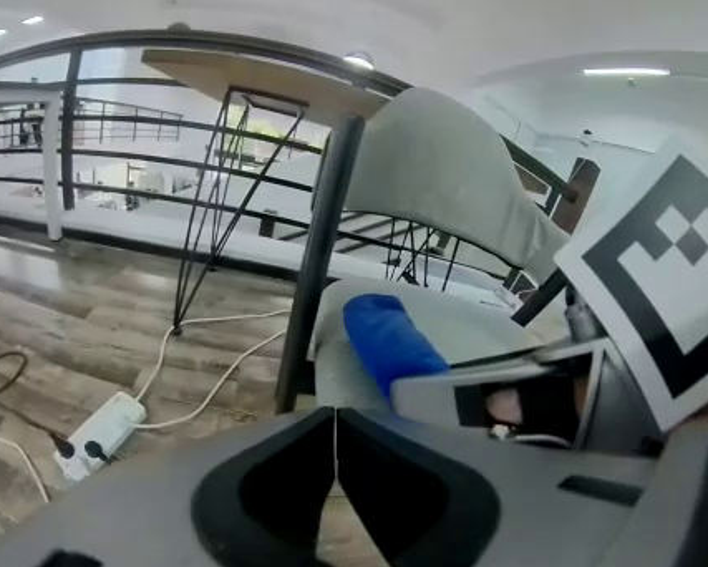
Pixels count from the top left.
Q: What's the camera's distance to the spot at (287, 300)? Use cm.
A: About 102.2 centimeters from the camera.
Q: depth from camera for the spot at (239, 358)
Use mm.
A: I'd say 670 millimeters.
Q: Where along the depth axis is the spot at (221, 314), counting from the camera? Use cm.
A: 81.3 centimeters, roughly.
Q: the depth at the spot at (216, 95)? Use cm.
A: About 51.1 centimeters from the camera.
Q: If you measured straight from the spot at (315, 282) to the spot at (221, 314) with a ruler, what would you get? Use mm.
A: Estimated: 770 millimeters.
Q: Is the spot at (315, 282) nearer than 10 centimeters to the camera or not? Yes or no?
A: no
